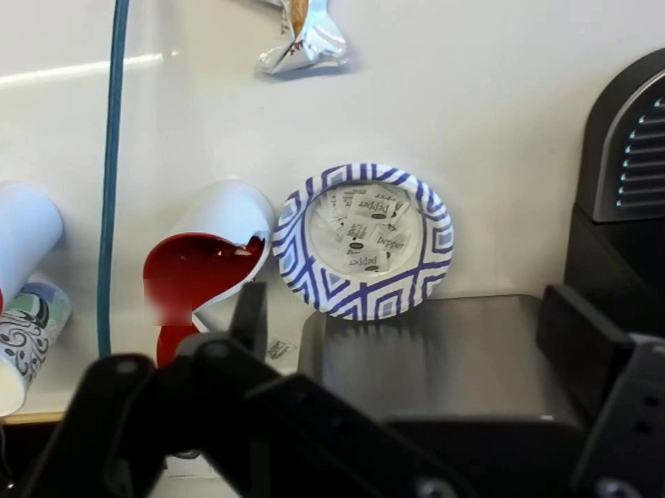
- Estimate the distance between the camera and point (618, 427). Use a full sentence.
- The camera's distance to point (618, 427) comes out to 9 cm.
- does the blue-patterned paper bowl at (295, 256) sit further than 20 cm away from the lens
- yes
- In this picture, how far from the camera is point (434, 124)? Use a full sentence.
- Judging by eye, point (434, 124) is 41 cm from the camera.
